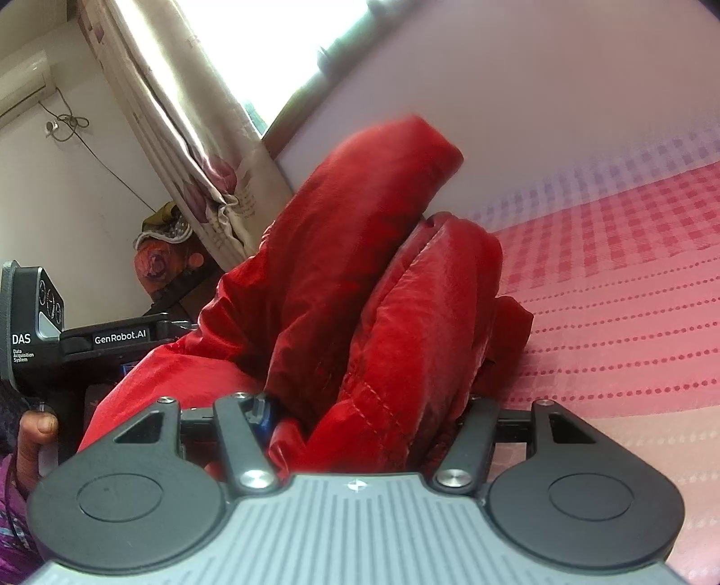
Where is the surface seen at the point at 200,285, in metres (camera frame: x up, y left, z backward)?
(0.054, 0.524, -1.060)

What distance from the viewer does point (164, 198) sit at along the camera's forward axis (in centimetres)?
131.5

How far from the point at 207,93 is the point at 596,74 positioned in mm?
895

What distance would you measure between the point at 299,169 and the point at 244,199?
0.186 m

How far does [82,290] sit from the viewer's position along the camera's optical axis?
114.9cm

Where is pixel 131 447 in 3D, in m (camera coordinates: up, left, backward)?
(-0.033, 0.050, -0.058)

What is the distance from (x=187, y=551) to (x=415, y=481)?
1.71 inches

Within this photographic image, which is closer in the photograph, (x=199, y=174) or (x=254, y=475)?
(x=254, y=475)

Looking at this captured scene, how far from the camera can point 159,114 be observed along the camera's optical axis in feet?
2.327

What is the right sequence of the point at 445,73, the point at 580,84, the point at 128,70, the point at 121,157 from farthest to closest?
the point at 121,157
the point at 128,70
the point at 445,73
the point at 580,84

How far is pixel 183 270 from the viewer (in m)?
1.094

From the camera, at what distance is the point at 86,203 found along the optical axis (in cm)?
115.4

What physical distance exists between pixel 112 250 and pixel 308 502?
5.410 ft

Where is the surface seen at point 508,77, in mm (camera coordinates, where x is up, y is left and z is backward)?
(298, -204, -343)

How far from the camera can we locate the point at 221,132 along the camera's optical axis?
783 millimetres

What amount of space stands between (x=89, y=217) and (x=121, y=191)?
20.4cm

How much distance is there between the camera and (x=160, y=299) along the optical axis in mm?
1035

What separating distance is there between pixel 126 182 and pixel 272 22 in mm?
1109

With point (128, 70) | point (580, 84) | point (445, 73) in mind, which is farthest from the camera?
point (128, 70)

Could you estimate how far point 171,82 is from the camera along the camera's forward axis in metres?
0.716

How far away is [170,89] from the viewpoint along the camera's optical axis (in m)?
0.713

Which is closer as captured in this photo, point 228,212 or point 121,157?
point 228,212

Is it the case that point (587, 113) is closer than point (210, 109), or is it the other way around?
point (587, 113)
